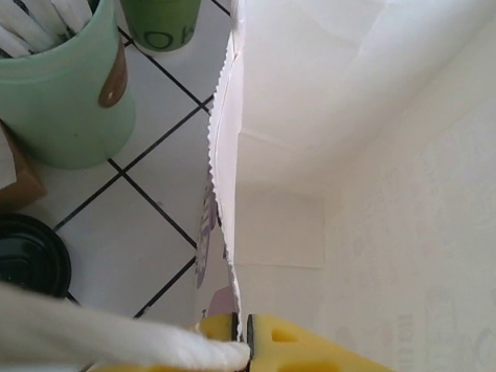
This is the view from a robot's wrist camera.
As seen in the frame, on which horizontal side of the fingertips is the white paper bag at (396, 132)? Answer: right
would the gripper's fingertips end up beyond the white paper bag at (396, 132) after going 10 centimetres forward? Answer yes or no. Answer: no
